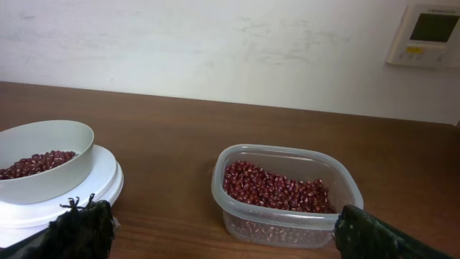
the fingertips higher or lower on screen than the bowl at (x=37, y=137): lower
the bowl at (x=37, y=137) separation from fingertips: 33.0 centimetres
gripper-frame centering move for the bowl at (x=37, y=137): left: 25.4 centimetres, then down: 6.7 centimetres
